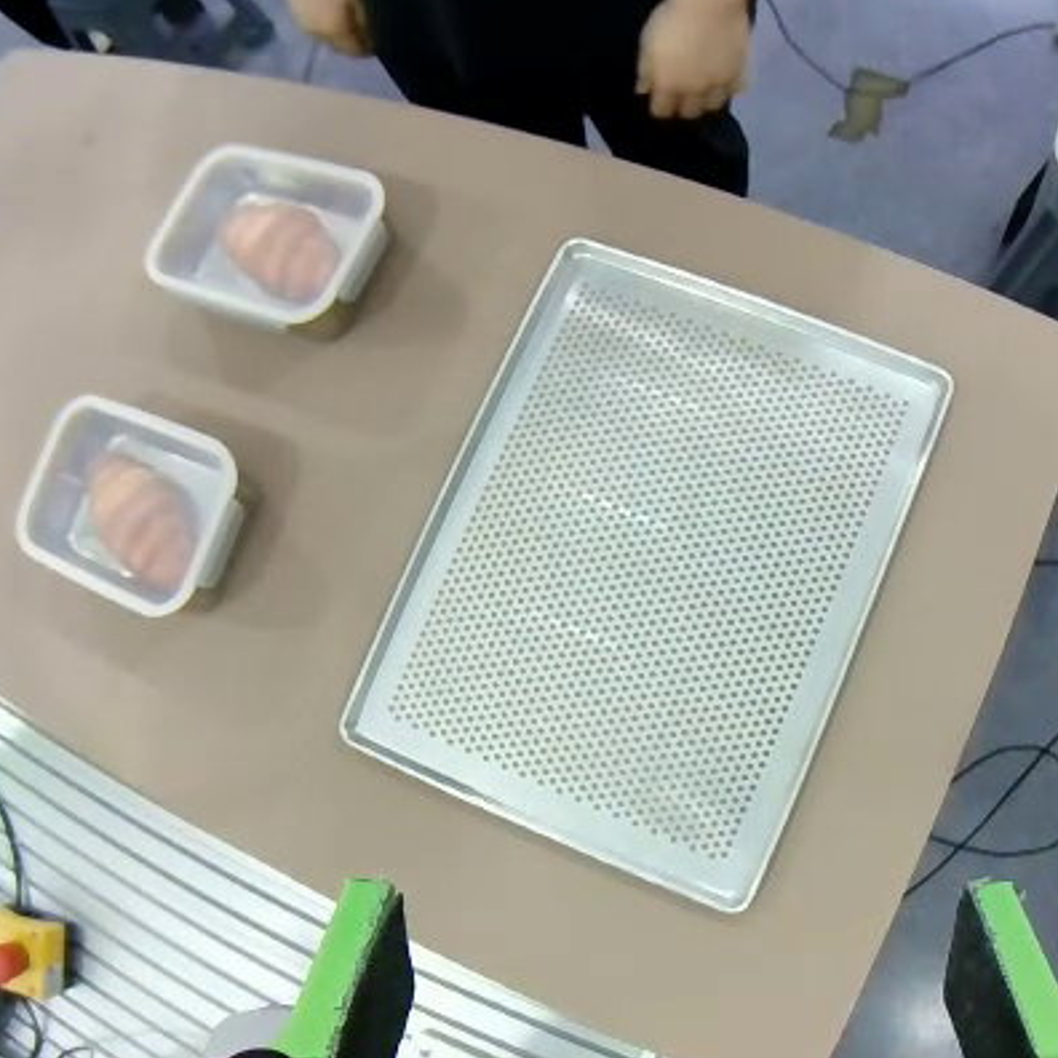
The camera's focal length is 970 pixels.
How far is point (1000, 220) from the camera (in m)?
1.642
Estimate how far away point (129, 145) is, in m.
0.739
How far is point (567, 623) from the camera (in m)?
0.660
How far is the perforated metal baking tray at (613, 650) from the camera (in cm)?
68.9
